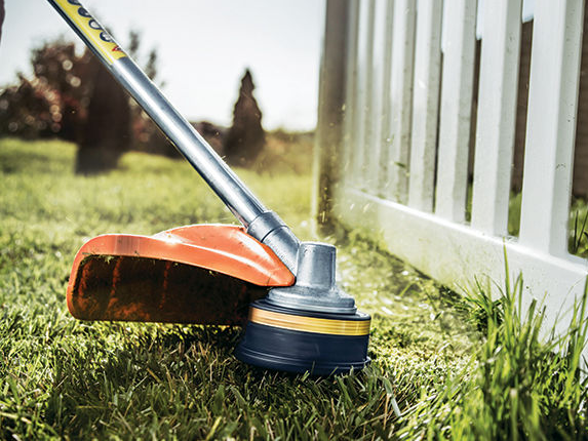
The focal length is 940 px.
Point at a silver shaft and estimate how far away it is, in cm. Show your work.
Pixel: (207, 163)
Edge pixels: (117, 61), (296, 272)
Span in pixels = sqrt((296 - 117)**2 + (272 - 61)**2) = 277 px
True span ~ 26.4 cm
Distance = focal length * true span / span in pixels = 940 * 26.4 / 277 = 89.6 cm
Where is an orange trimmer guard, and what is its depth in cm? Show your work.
Pixel: (173, 276)
Edge pixels: (69, 282), (288, 270)
Span in pixels = sqrt((288 - 69)**2 + (282 - 270)**2) = 219 px
True span ~ 20.6 cm
Distance = focal length * true span / span in pixels = 940 * 20.6 / 219 = 88.4 cm
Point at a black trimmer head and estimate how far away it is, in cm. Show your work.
Pixel: (308, 322)
Edge pixels: (270, 368), (335, 248)
Span in pixels = sqrt((335 - 270)**2 + (368 - 248)**2) = 136 px
True span ~ 11.6 cm
Distance = focal length * true span / span in pixels = 940 * 11.6 / 136 = 80.2 cm
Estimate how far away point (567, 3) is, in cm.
85.7
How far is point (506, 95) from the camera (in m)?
0.98
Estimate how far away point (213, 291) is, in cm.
91.7
